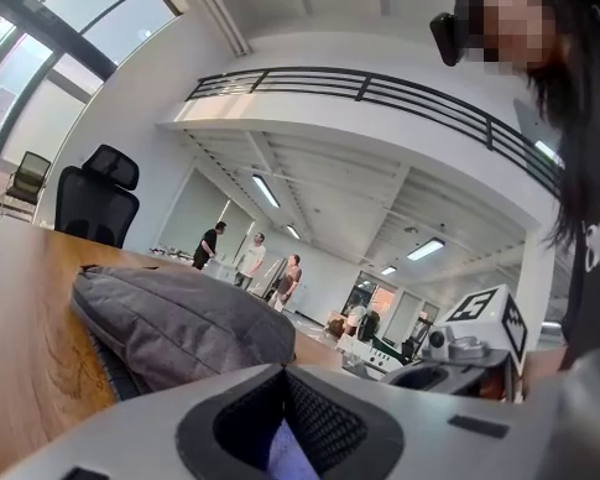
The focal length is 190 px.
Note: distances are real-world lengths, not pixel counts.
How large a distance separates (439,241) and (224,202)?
190.30 inches

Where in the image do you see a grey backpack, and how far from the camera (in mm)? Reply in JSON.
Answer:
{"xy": [181, 313], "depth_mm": 184}

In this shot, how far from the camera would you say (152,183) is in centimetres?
293.8

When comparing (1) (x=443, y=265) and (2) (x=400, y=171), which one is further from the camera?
(1) (x=443, y=265)

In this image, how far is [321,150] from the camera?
2.486 metres

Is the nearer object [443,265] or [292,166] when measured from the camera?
[292,166]

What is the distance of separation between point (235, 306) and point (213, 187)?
16.004 feet

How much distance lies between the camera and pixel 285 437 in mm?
184

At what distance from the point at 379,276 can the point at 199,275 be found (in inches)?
172.84

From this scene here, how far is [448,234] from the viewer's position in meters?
2.724

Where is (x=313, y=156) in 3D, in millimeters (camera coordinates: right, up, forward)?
(208, 1220, 2684)

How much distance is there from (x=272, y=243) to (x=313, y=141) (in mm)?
2847

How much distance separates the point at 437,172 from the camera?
1559 millimetres

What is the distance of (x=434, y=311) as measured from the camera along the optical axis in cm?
371.0

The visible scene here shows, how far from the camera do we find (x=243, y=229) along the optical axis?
4492mm

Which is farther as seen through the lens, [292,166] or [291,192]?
[291,192]

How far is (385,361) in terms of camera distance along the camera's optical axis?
3.201 m

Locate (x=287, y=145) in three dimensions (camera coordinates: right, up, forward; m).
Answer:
(-0.161, 1.396, 2.662)
